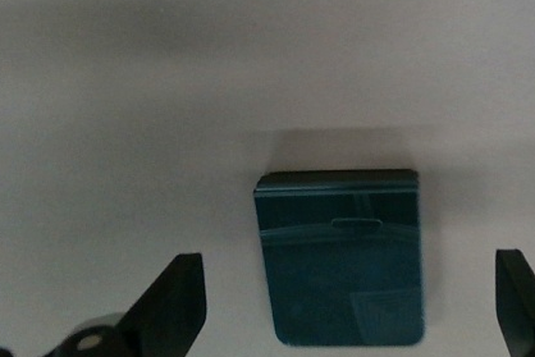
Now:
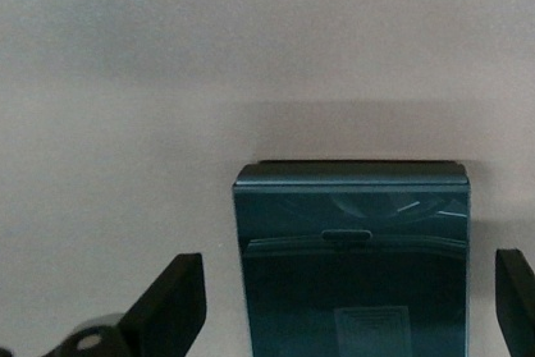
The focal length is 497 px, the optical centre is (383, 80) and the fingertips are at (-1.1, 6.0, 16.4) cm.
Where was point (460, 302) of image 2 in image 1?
[417, 270]
